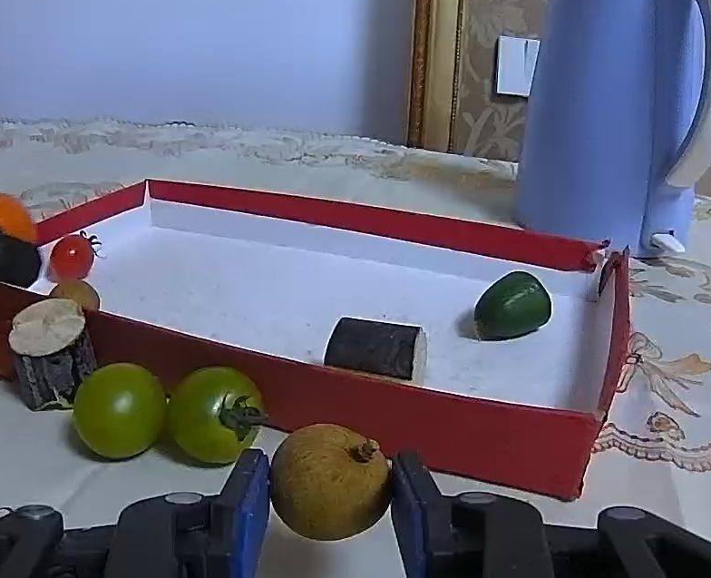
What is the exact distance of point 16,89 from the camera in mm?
1136

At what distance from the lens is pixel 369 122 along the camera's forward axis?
1.119 meters

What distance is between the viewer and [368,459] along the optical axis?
0.135 meters

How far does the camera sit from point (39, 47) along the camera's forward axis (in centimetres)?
110.6

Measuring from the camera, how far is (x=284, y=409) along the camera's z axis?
9.69 inches

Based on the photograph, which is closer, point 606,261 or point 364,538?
point 364,538

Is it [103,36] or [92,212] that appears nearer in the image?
[92,212]

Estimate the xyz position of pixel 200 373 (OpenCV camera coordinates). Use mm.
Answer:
(-55, 30, 234)

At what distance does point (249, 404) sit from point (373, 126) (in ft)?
3.110

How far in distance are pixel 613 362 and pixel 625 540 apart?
0.192m

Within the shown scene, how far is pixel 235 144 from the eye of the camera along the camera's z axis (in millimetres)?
752

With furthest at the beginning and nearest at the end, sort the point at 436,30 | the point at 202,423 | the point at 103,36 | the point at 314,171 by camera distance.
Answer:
the point at 103,36
the point at 436,30
the point at 314,171
the point at 202,423

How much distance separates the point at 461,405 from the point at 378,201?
14.23 inches

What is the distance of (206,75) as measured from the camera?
1112mm

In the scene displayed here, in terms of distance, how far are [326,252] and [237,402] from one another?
0.211m

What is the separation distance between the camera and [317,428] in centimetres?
14.1

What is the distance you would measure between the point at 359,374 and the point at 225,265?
0.198 meters

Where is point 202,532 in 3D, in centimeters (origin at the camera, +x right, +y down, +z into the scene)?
(-2.3, 3.7, 9.7)

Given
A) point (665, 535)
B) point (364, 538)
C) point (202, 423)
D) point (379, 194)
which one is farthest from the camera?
point (379, 194)

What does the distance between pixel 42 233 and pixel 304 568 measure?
10.87 inches

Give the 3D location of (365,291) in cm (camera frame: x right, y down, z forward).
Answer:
(0.5, 0.1, 38.0)

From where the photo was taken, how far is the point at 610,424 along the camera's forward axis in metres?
0.269

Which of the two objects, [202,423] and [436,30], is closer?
[202,423]
